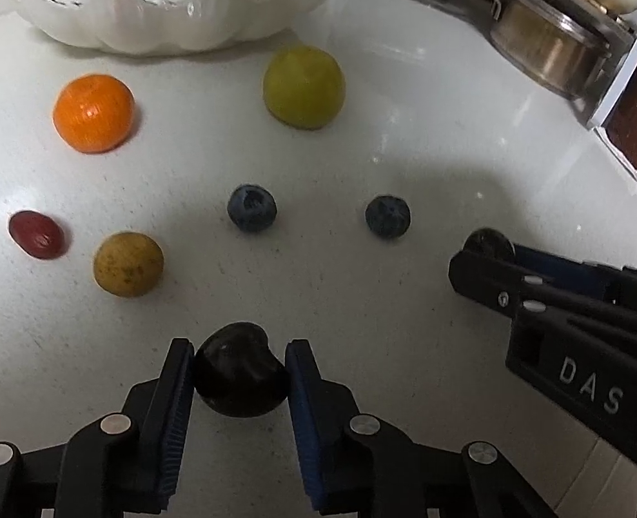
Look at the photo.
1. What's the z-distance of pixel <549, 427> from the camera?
16.1 cm.
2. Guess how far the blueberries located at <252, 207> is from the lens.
16.9 cm.
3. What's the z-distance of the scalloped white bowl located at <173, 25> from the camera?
19.5 cm.
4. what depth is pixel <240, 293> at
16.0 cm.
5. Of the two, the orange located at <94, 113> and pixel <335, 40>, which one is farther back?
Pixel <335, 40>.
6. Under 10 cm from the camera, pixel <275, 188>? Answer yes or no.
No.
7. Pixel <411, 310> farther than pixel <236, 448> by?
4.9 cm.
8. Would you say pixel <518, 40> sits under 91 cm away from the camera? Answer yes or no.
Yes.
